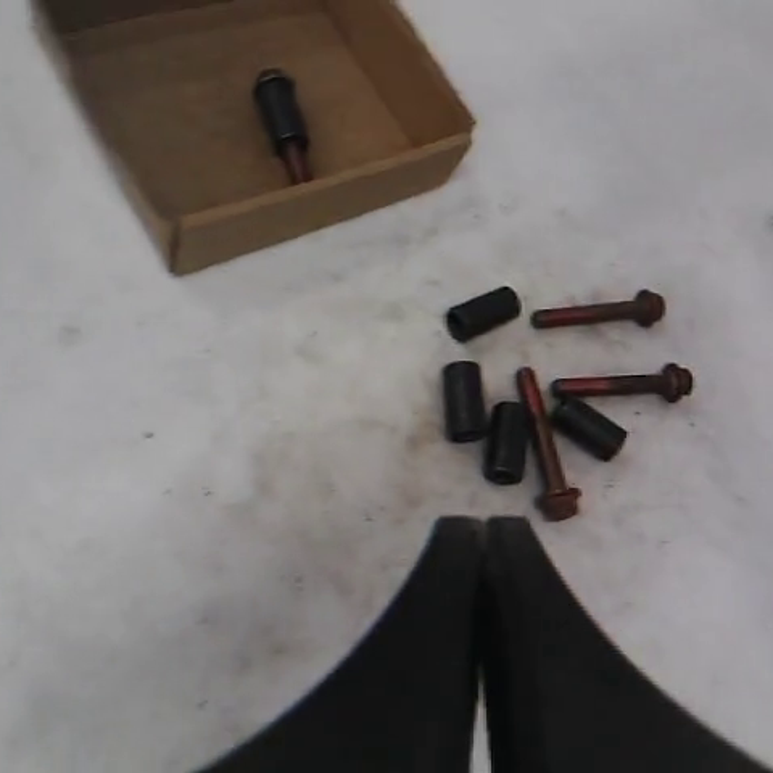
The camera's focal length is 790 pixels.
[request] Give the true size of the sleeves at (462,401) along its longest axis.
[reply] 0.036 m
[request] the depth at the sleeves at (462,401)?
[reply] 0.348 m
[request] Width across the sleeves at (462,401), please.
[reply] 0.018 m
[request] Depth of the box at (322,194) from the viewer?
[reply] 0.353 m
